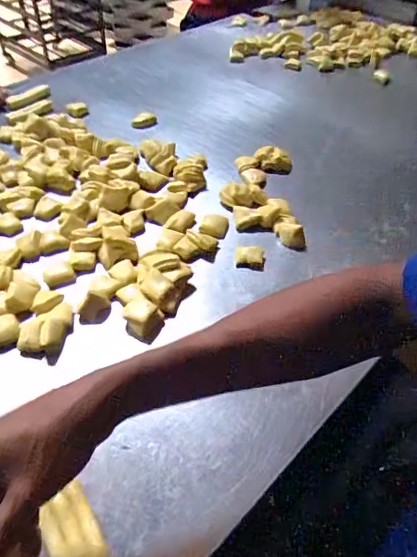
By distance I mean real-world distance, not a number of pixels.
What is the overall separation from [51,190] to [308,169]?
0.483 m

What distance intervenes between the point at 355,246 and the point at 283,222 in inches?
4.68

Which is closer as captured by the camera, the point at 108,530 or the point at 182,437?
the point at 108,530

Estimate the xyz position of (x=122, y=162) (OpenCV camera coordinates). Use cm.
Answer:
(-14.9, -20.0, 72.4)

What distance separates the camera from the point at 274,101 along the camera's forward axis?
986mm

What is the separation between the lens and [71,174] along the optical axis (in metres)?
0.759

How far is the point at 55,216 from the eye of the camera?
0.687 meters

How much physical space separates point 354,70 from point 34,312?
1117 mm

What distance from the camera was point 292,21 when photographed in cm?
136.5

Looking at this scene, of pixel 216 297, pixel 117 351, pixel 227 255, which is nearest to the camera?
pixel 117 351

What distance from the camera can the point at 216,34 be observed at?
51.23 inches

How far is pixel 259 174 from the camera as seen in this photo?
76.2 cm

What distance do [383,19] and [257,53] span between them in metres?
0.542

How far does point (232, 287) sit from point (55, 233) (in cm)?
27.7

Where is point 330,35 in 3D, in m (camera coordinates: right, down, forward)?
(0.374, -0.745, 1.287)

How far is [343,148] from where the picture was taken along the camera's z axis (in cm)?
85.0

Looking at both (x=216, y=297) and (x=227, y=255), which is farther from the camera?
(x=227, y=255)

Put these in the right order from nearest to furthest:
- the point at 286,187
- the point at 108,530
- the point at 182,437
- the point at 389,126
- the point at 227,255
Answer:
the point at 108,530
the point at 182,437
the point at 227,255
the point at 286,187
the point at 389,126

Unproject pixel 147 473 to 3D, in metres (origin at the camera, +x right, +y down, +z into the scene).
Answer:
(-0.061, 0.196, 0.420)

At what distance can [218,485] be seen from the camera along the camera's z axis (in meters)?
0.417

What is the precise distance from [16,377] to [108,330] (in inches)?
4.58

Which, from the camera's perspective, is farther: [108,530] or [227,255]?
[227,255]

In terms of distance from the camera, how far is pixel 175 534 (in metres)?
0.386
